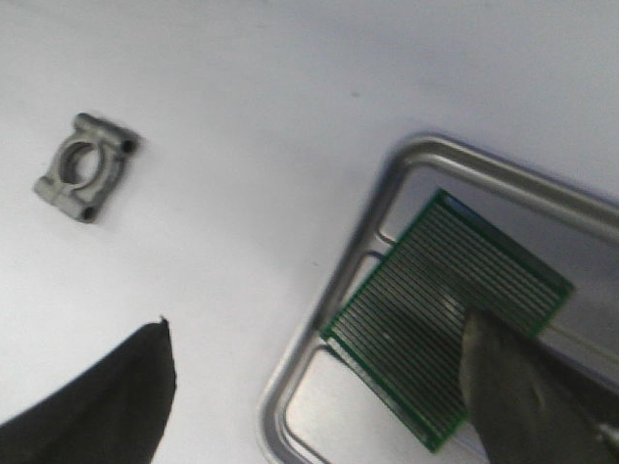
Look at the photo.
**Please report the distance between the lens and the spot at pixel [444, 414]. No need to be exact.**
0.18 m

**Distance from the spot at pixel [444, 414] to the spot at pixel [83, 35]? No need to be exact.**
0.29 m

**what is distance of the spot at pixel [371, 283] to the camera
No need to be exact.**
0.20 m

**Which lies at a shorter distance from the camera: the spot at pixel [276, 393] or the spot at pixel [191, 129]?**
the spot at pixel [276, 393]

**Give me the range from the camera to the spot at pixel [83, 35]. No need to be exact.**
0.29 m

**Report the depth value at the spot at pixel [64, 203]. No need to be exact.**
0.25 m

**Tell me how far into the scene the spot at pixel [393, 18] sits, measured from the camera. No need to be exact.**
0.23 m

